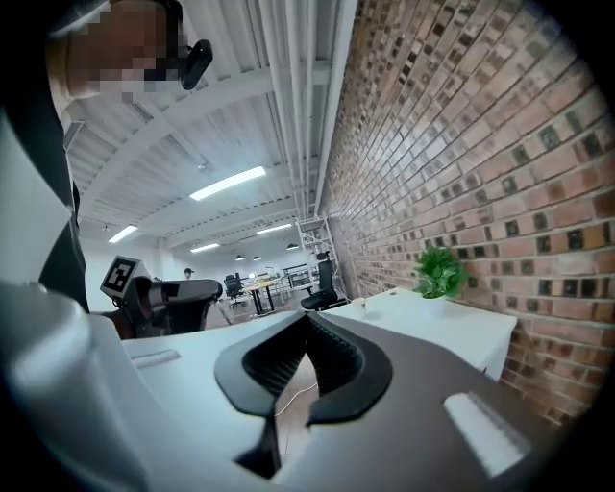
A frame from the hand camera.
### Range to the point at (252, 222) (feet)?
Around 14.6 ft.

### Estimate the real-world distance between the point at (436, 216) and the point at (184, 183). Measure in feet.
Around 11.2 ft.

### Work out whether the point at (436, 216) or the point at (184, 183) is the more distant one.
The point at (184, 183).

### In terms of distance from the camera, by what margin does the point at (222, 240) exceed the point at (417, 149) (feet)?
Around 12.9 ft.

